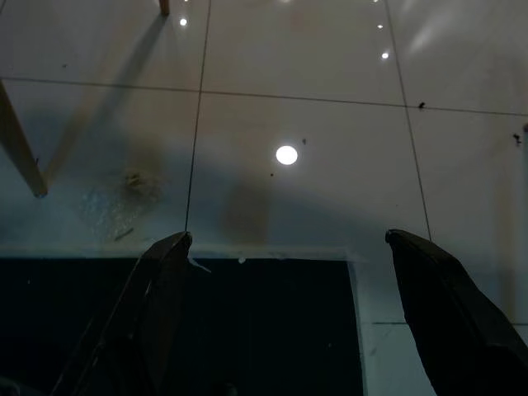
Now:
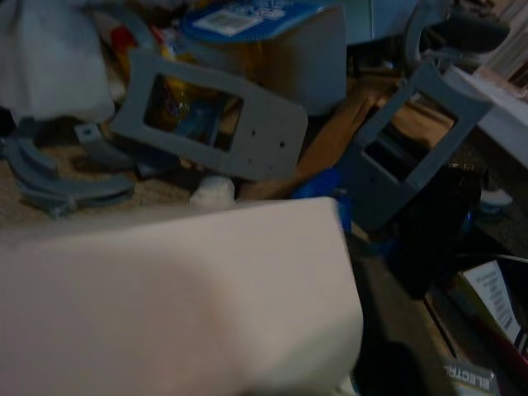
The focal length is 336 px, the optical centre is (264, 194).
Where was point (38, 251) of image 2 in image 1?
moved
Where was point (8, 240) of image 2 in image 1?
on the gripper
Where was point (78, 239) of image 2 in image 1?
moved
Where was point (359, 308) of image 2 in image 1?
moved
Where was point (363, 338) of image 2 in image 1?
on the gripper
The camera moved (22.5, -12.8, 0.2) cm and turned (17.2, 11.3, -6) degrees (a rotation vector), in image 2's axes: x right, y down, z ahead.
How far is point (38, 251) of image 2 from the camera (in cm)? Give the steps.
Same point in image 1: it moved, so can't triangulate
Estimated depth ≈ 6.0 cm
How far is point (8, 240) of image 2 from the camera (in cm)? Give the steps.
Same point in image 1: it moves with the camera, so can't triangulate
Estimated depth ≈ 6.0 cm
